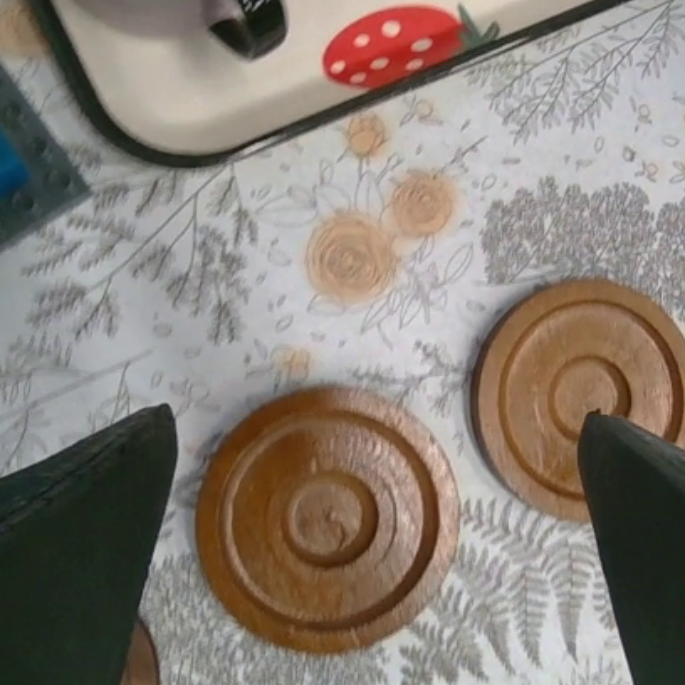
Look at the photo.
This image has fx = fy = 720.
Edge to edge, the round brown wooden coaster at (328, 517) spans 4.2 inches.
